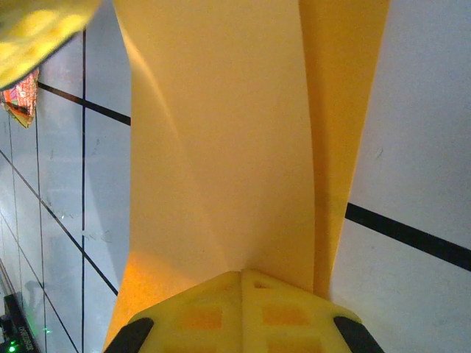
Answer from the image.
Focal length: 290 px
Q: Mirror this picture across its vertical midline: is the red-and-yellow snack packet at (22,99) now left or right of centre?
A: Right
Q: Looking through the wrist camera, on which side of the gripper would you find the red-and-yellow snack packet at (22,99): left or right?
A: Left
